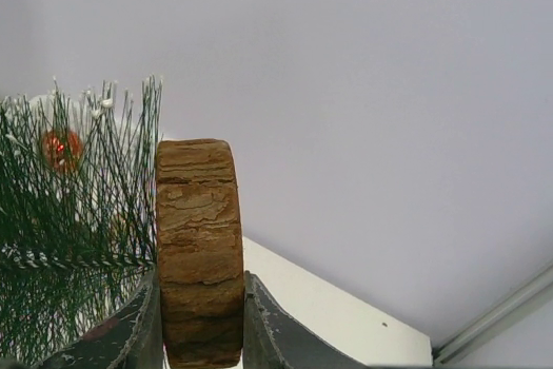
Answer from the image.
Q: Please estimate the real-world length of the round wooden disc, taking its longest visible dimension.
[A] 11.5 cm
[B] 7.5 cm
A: B
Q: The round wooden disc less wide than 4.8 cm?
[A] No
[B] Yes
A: B
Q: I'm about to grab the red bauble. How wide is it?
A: 1.5 cm
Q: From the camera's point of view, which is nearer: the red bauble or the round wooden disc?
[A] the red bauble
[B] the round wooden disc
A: B
